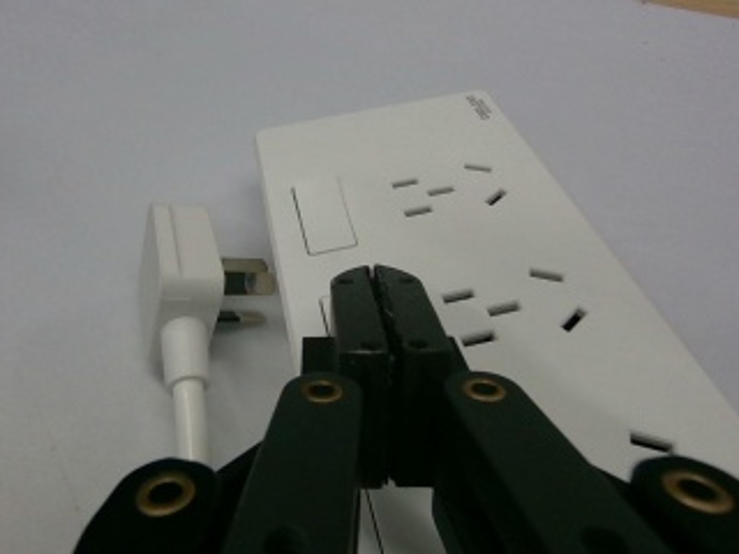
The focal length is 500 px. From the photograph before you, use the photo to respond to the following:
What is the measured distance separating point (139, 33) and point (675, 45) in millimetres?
279

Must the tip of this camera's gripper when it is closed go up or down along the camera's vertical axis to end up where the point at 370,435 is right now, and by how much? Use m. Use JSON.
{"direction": "down", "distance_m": 0.017}

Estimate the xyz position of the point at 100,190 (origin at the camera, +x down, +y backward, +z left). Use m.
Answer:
(-0.035, -0.191, 0.107)

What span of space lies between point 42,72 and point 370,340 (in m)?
0.27

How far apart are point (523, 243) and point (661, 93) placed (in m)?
0.14

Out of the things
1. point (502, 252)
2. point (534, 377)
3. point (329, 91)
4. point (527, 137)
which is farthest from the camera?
point (329, 91)

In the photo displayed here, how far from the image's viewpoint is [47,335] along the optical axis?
0.485 ft

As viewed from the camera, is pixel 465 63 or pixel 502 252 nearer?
pixel 502 252

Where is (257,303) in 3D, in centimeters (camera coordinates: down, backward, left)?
(0.8, -15.5, 3.5)

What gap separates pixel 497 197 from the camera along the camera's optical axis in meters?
0.15

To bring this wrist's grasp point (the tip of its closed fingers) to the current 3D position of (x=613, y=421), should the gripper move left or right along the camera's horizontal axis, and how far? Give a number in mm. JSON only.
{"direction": "right", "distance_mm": 49}

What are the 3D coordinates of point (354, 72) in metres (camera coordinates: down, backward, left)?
(-0.098, -0.241, 0.008)

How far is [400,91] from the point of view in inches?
9.02

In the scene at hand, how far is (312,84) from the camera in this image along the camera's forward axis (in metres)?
0.24

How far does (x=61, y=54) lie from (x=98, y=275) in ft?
0.59

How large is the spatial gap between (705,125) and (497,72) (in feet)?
0.28

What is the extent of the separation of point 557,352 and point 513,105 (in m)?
0.14

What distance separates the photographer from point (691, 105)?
21.6 centimetres

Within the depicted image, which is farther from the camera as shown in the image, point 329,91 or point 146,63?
point 146,63

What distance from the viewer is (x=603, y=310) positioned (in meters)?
0.12

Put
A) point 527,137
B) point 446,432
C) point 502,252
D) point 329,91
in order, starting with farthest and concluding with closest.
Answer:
point 329,91 → point 527,137 → point 502,252 → point 446,432

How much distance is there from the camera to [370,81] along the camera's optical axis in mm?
235

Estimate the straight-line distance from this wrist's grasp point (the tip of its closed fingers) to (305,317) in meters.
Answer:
0.01

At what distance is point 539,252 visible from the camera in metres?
0.13

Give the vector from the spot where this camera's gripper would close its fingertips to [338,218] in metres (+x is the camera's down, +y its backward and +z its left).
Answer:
(-0.023, -0.029, 0.008)

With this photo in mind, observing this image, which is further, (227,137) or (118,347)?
(227,137)

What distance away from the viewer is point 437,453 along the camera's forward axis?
0.07m
